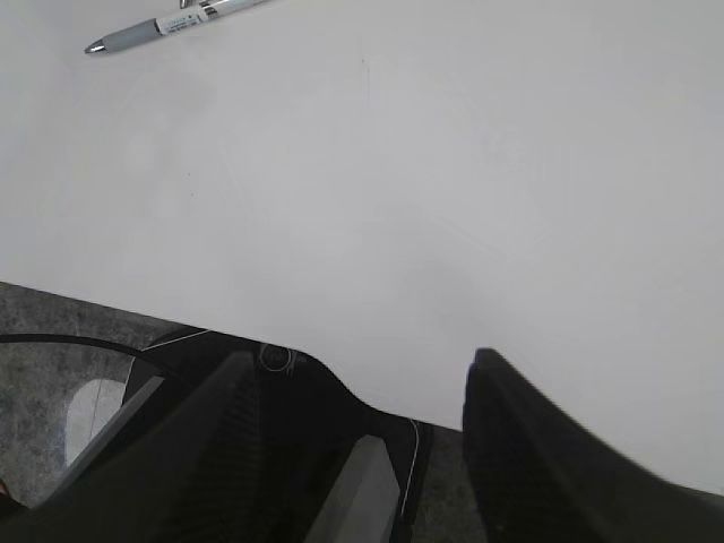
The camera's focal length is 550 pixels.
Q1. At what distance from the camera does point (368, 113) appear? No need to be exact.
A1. 36 cm

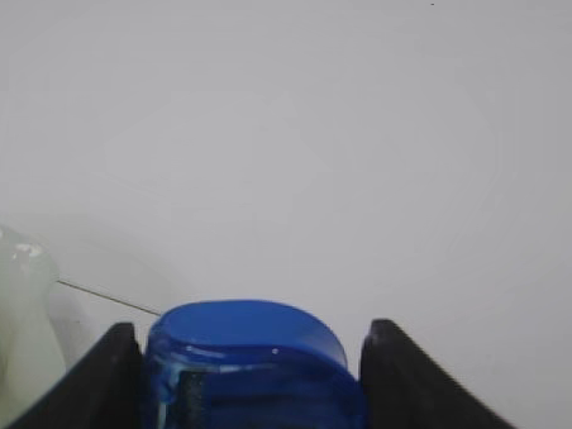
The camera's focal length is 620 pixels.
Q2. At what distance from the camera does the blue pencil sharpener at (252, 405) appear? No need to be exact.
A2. 11 cm

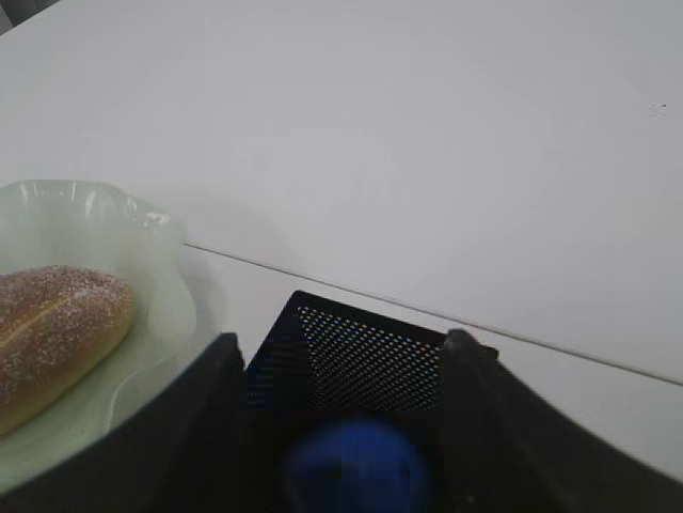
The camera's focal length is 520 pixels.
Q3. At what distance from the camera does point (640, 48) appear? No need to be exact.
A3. 48 cm

